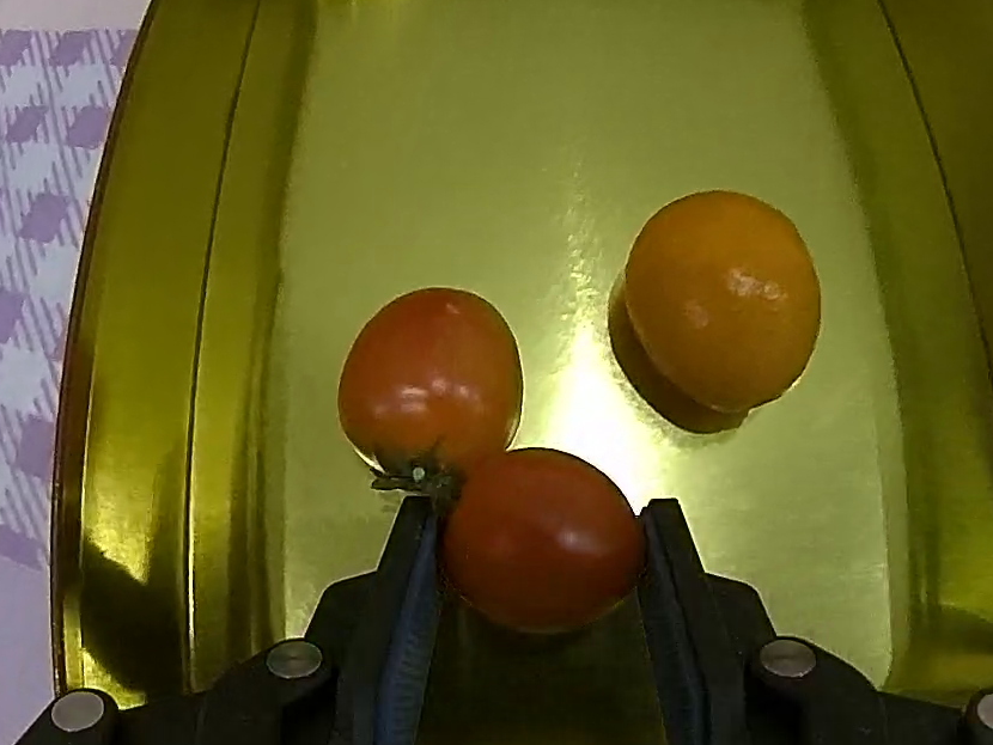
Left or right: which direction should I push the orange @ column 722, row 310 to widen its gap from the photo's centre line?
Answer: right
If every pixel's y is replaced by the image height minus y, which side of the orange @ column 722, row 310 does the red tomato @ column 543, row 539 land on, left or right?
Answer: left
